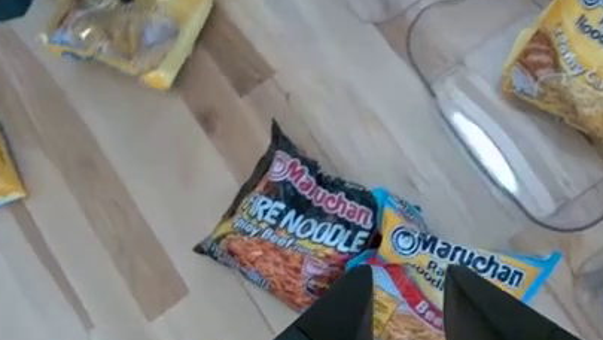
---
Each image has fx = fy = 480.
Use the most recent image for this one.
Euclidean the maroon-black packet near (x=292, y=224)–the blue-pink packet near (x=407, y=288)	10 cm
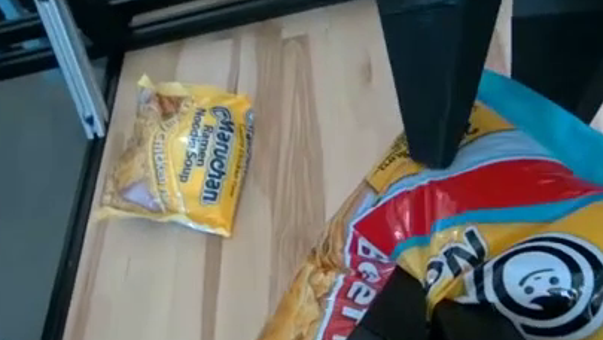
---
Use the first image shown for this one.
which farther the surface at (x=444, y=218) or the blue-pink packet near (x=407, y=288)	the surface at (x=444, y=218)
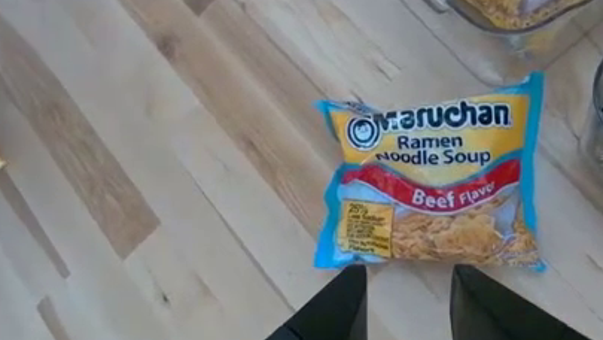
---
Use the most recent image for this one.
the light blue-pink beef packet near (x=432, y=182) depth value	27 cm
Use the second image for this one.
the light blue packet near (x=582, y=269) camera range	7 cm
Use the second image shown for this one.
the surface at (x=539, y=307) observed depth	7 cm
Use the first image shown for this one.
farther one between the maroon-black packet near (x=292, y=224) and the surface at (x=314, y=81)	the surface at (x=314, y=81)
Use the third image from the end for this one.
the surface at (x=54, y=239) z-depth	46 cm
